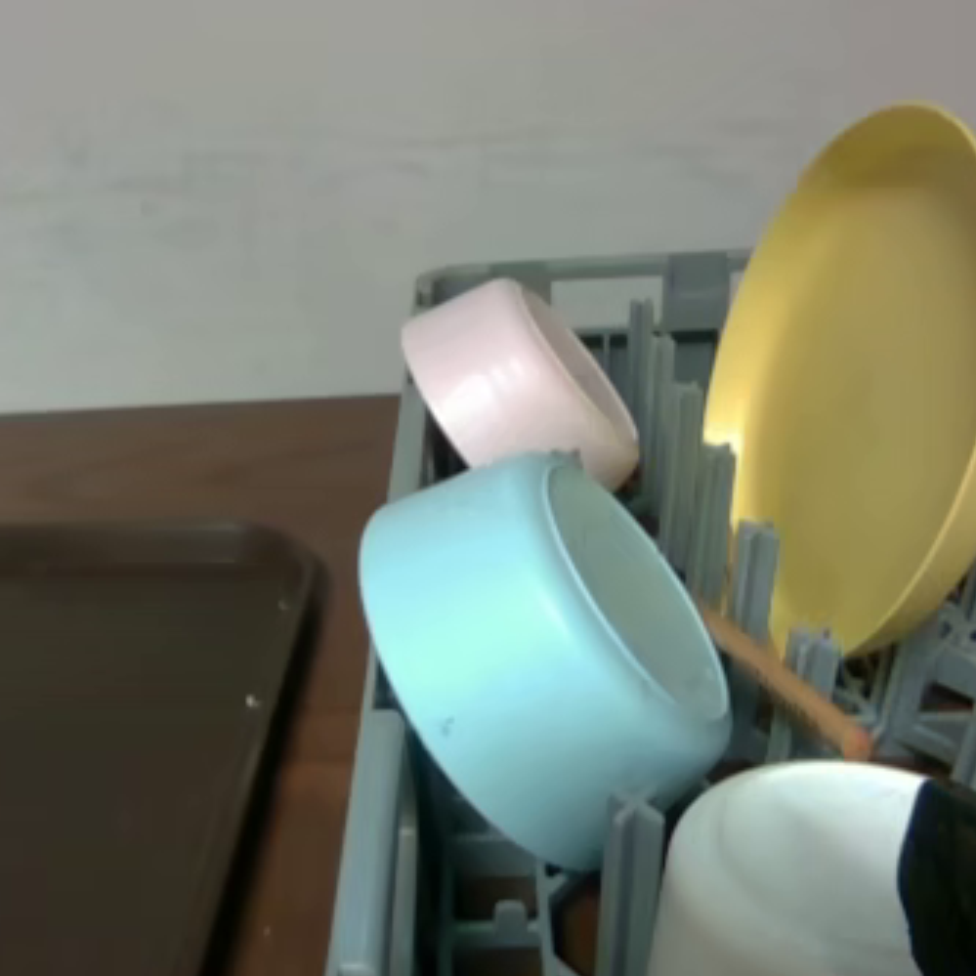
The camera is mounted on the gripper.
**Question:** Could you tell me how far to the left or right the yellow plate at (880, 361) is from the fingers, in cm?
**Answer:** 15.8 centimeters to the right.

**Question:** What's the horizontal offset of the light blue bowl at (534, 628) from the tool tip in this view, in cm?
**Answer:** 2.8 centimeters to the right.

**Question:** What's the distance to the light blue bowl at (534, 628) from the camera position, in cm?
**Answer:** 22.1 centimeters.

